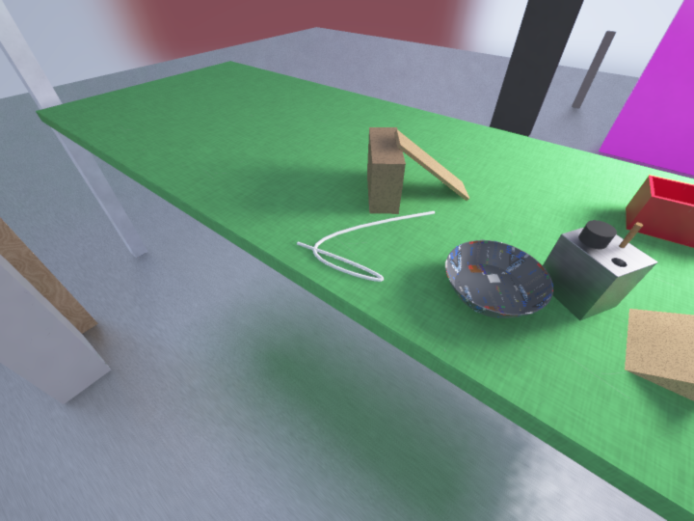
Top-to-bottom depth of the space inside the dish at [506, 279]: 2.9 cm
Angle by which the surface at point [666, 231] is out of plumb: 0°
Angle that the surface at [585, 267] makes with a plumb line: 0°
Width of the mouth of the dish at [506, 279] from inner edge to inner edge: 12.4 cm
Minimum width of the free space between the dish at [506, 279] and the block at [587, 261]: 0.7 cm
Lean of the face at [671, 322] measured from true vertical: 63°
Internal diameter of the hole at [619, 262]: 1.5 cm
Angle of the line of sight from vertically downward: 46°
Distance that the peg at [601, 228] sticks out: 1.8 cm
